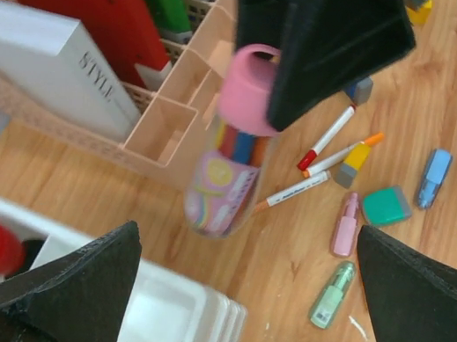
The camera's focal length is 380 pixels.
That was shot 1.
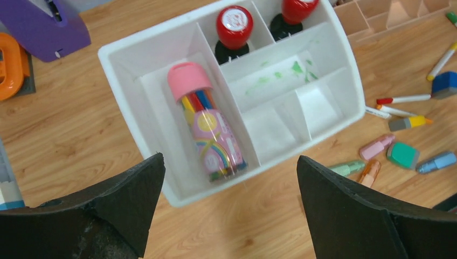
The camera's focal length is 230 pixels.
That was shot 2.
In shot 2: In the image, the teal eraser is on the right.
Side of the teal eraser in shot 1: right.
